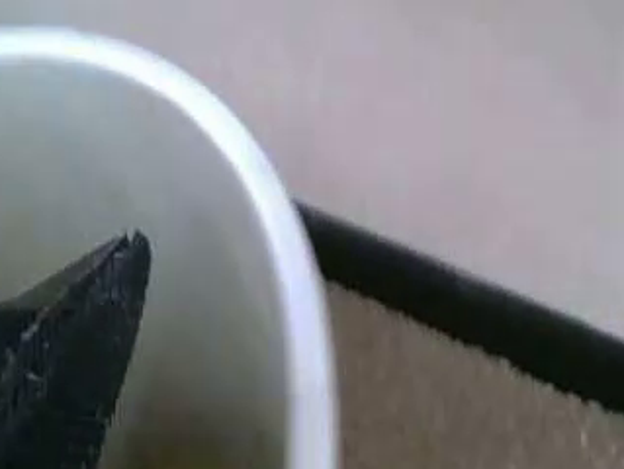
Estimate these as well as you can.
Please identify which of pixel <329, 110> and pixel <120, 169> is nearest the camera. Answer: pixel <120, 169>
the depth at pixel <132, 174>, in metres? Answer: 0.237
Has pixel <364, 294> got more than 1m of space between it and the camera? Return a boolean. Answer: False
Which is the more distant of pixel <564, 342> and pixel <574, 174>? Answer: pixel <564, 342>
